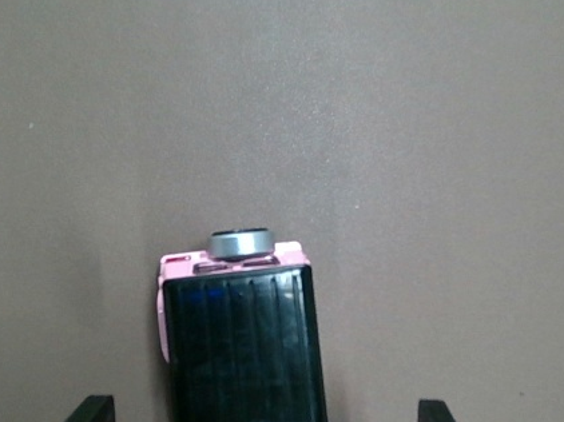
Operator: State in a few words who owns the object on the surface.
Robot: Can't tell from the photo.
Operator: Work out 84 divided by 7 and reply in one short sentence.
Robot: 84 divided by 7 is 12.
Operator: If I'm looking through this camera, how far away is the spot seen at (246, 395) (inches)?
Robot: 6 in from the camera.
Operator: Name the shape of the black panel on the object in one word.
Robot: Rectangular
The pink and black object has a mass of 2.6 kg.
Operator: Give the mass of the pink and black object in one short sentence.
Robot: Its mass is 2.6 kg.
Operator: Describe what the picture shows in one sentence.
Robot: A pink and black object with a round silver part on top lies on a plain grayish-brown surface, with two dark gripper tips at the bottom edge.
